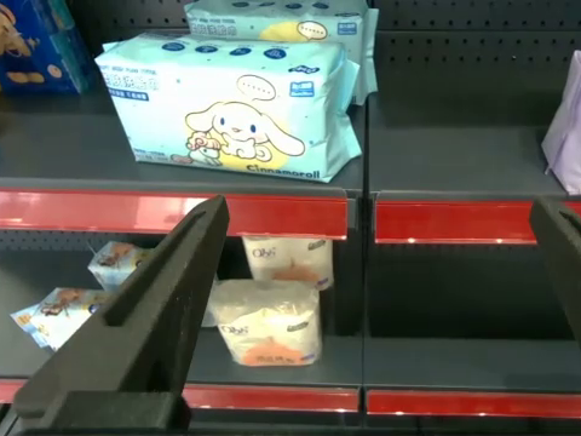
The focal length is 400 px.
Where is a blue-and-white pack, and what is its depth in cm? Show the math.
Pixel: (233, 104)
Endpoints: (113, 99), (345, 113)
Size in the image = sqrt((345 - 113)^2 + (113 - 99)^2) = 232 px
Actual size ≈ 20.5 cm
Depth = focal length * actual size / size in the image = 400 * 20.5 / 232 = 35.3 cm
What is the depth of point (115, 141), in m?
0.427
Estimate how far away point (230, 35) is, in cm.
43.9
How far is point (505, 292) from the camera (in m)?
0.780
